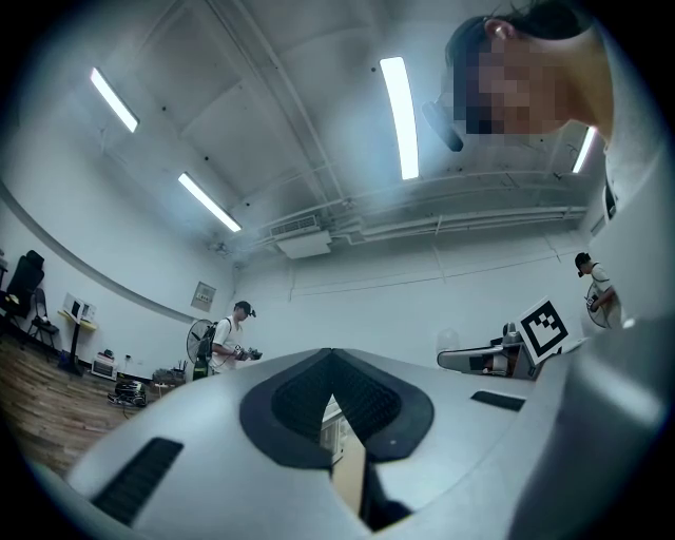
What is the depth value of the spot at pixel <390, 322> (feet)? 7.2
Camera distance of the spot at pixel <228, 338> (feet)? 4.9
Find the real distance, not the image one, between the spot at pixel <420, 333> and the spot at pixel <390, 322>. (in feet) 1.5
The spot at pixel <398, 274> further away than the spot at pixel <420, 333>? Yes.
